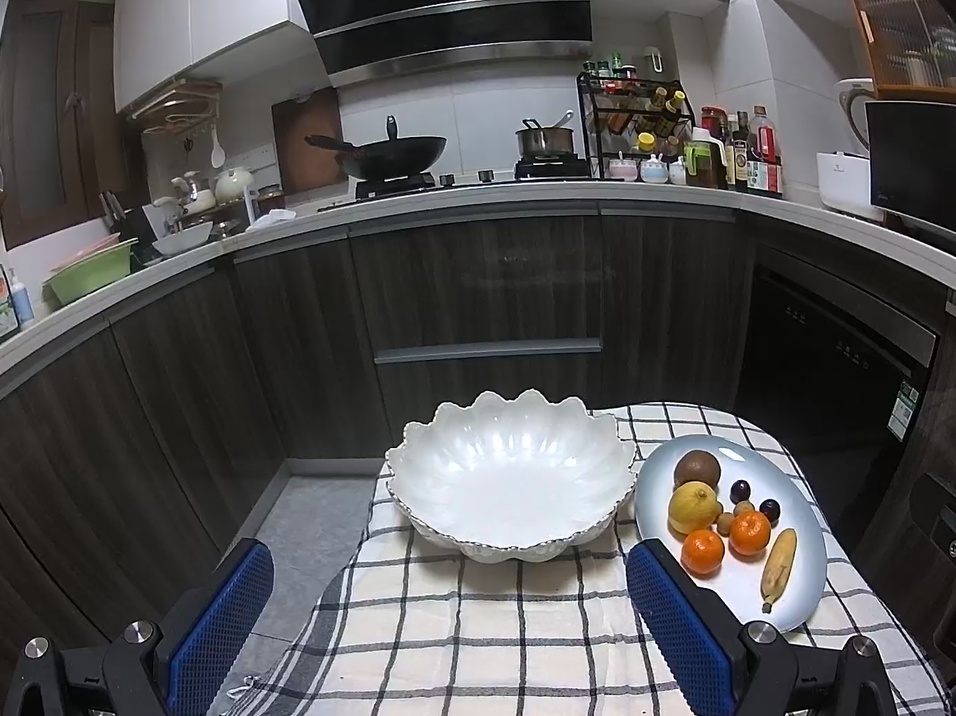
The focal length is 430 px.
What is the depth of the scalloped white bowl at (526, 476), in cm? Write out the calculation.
Physical span ≈ 27.5 cm
Edge pixels: (391, 478), (633, 474)
Span in the image = √((633 - 391)² + (478 - 474)²) = 242 px
Distance from the camera = focal length × physical span / span in the image = 430 × 27.5 / 242 = 48.9 cm
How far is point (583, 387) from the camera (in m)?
1.103
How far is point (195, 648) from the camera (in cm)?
6.5
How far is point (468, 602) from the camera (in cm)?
39.2
